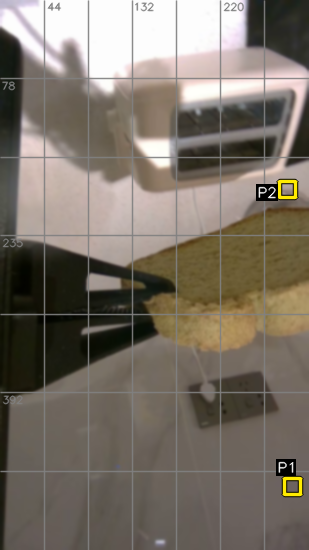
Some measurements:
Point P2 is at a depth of 59.0 cm.
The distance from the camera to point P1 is 48.3 cm.
